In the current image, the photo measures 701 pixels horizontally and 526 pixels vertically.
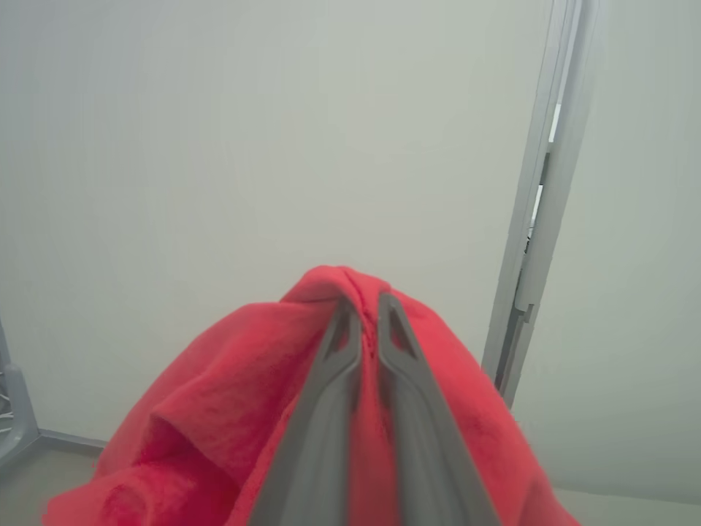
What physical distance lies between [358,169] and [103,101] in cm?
42.8

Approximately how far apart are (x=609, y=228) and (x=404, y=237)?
0.312m

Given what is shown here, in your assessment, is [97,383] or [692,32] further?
[97,383]

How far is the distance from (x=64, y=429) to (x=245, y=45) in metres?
0.896

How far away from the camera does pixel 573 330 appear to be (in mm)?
573

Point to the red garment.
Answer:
(214,409)

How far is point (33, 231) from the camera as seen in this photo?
26.62 inches

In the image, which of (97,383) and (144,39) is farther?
(97,383)

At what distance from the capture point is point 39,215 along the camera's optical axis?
0.665 m

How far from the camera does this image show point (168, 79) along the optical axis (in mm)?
557

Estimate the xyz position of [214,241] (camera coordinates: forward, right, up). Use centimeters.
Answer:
(62.4, -23.0, 3.7)

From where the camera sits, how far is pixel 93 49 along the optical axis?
56.1cm

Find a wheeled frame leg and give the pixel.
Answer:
(6,452)

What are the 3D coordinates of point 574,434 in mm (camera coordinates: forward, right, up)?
(627, 405, -311)

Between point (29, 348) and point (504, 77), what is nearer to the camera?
point (504, 77)

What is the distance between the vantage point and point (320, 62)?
517mm

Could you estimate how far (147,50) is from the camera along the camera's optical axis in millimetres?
549

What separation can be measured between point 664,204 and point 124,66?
0.849 m

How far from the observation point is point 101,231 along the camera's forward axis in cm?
65.2
